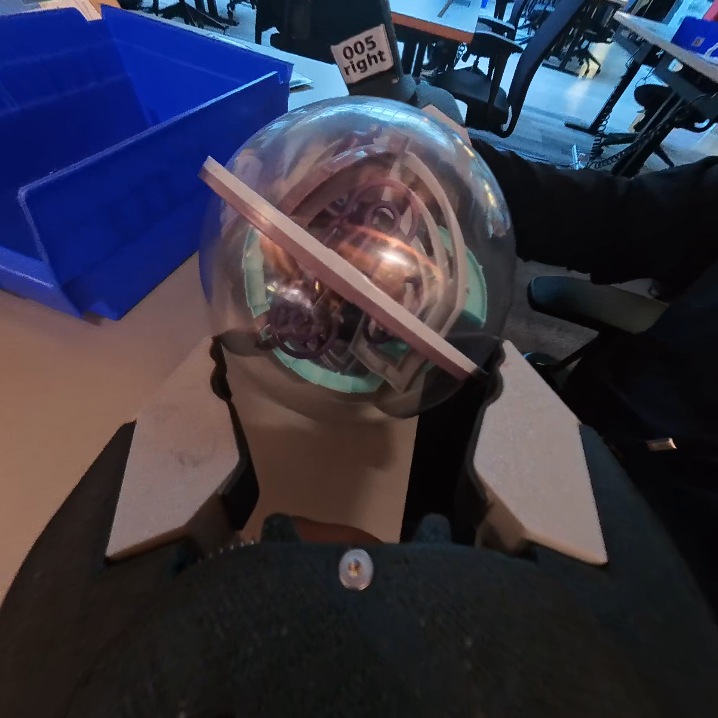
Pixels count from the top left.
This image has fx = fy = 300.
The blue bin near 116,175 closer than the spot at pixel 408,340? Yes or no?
no
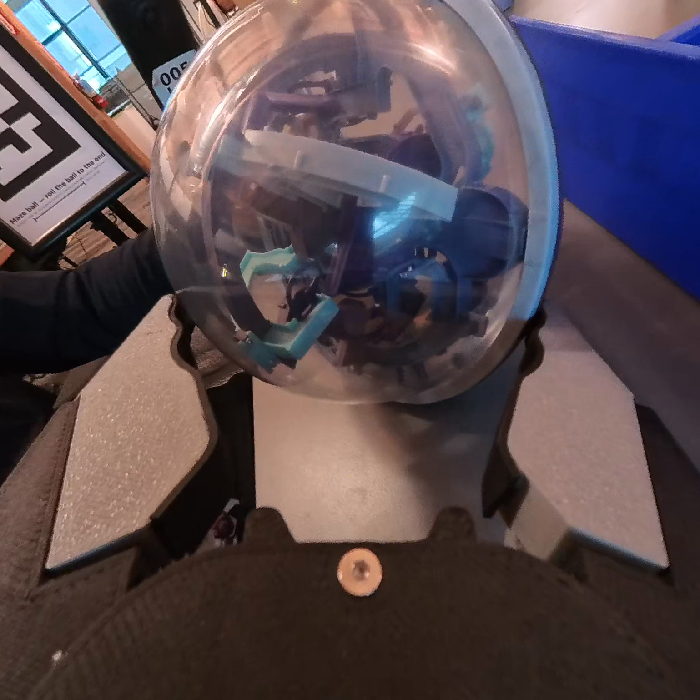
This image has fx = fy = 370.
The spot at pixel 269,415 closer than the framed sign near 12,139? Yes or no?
yes
